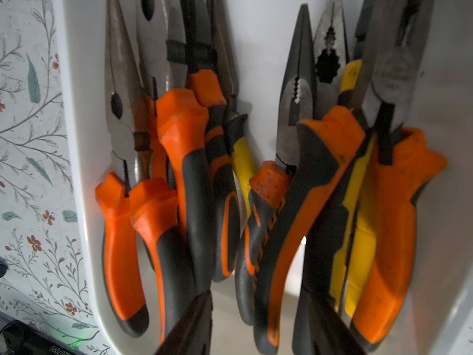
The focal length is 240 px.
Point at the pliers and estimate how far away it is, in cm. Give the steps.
Pixel: (269, 183)
Opposite edges: (237, 305), (312, 44)
Span in the image = sqrt((312 - 237)**2 + (305 - 44)**2) = 272 px
True span ~ 13.7 cm
Depth = focal length * true span / span in the image = 240 * 13.7 / 272 = 12.1 cm
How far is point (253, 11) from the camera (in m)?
0.130
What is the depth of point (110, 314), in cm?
13.5
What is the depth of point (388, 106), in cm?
8.5
